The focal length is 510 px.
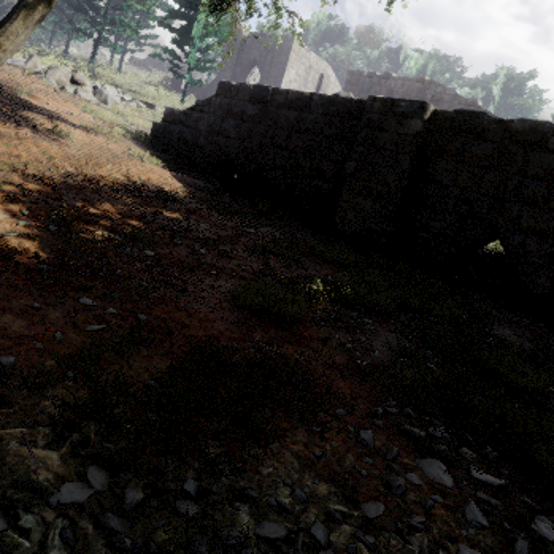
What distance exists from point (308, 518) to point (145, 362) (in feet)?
5.66

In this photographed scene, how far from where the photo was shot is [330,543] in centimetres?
277

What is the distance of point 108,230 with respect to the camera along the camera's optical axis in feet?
21.0

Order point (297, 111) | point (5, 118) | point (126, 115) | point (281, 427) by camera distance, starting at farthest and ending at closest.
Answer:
point (126, 115), point (297, 111), point (5, 118), point (281, 427)

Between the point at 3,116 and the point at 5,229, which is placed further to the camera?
the point at 3,116

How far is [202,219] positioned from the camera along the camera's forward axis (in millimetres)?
8581

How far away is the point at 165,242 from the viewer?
6.86 metres

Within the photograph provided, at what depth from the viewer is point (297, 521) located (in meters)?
2.86

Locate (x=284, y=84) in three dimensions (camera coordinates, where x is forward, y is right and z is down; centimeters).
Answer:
(3573, 59, -1381)

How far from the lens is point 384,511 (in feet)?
10.2

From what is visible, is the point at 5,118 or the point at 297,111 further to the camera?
the point at 297,111

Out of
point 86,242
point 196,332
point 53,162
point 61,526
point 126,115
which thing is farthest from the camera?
point 126,115

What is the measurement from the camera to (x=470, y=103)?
1119 inches

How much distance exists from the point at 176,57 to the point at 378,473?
27.1 meters

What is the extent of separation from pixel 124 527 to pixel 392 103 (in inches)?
355

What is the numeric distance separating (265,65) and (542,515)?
37179 mm

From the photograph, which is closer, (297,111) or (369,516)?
(369,516)

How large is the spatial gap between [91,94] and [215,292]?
14649mm

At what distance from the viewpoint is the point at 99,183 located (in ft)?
25.3

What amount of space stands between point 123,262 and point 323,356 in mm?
2408

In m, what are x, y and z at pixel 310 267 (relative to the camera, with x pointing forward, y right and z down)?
(7.68, 0.51, -0.16)

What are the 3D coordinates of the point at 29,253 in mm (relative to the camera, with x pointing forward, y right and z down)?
(5004, -2387, -242)

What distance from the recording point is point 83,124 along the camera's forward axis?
38.5 feet
